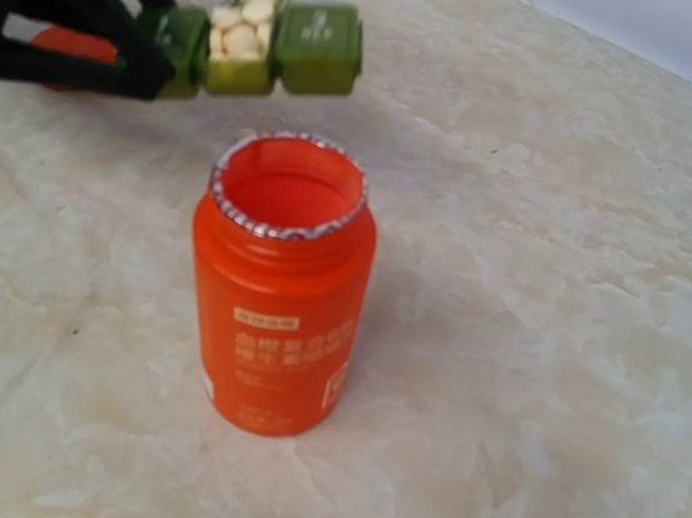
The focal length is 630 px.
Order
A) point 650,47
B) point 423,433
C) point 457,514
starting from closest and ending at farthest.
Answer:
point 457,514
point 423,433
point 650,47

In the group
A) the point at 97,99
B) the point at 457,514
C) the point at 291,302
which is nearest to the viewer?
the point at 291,302

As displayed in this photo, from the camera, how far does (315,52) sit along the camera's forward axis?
0.209m

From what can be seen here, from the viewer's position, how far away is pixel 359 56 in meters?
0.212

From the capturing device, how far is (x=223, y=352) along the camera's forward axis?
0.616 feet

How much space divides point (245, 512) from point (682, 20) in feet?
1.631

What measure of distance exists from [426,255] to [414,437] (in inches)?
3.69

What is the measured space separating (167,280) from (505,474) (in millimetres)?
159

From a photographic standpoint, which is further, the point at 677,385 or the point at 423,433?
the point at 677,385

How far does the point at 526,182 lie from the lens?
1.120 ft

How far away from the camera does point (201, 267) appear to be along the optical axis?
0.170 metres

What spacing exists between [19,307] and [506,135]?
279mm

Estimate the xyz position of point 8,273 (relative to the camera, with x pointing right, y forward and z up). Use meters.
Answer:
(-0.147, 0.256, -0.007)

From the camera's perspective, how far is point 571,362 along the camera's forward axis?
0.265 m

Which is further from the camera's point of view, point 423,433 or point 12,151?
point 12,151

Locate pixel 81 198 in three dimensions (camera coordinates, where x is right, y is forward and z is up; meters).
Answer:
(-0.128, 0.290, 0.029)

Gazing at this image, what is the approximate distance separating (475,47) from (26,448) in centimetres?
37.8

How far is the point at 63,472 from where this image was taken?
0.204 m

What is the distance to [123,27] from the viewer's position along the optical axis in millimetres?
193

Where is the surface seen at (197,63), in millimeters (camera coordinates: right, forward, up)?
(-53, 218, 70)

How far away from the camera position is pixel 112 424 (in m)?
0.219

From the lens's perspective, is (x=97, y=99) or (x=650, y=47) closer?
(x=97, y=99)

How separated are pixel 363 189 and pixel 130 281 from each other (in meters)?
0.140
